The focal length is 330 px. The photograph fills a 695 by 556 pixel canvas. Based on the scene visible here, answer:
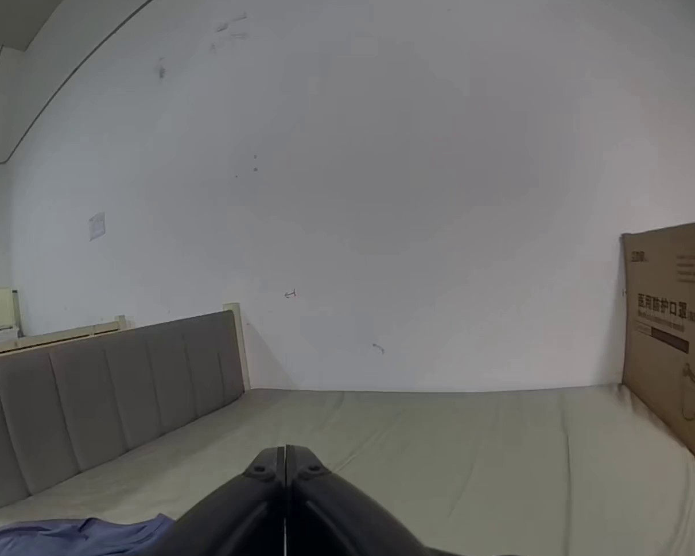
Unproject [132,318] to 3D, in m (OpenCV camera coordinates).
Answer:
(-1.244, 0.213, 1.603)

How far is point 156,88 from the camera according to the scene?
1510 mm

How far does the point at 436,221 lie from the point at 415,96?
18.80 inches

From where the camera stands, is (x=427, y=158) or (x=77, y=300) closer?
(x=427, y=158)

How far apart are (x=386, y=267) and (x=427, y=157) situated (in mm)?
421

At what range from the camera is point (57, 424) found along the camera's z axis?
51.4cm

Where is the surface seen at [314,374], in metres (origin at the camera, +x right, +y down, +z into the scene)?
(-0.124, 0.386, 1.256)

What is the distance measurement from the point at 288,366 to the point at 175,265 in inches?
30.66

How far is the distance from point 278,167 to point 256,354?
80.1cm

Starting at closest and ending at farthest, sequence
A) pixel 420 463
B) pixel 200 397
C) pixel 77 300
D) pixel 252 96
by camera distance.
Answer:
1. pixel 420 463
2. pixel 200 397
3. pixel 252 96
4. pixel 77 300

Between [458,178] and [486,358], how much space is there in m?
0.616

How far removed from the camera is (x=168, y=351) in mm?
922

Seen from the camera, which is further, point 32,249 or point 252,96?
point 32,249

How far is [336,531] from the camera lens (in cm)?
6.1

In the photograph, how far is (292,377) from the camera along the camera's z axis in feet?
4.219

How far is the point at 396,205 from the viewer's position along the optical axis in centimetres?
114.4

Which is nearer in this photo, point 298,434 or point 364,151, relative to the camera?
point 298,434

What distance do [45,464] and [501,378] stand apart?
1394 millimetres

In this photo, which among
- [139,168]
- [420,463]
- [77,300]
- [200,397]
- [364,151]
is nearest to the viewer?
[420,463]

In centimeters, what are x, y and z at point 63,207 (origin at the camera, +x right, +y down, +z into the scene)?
(-220.1, -65.5, 188.5)

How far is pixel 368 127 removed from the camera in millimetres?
1162

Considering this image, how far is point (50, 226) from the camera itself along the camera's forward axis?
1985mm

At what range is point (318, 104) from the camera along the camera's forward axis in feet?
3.993
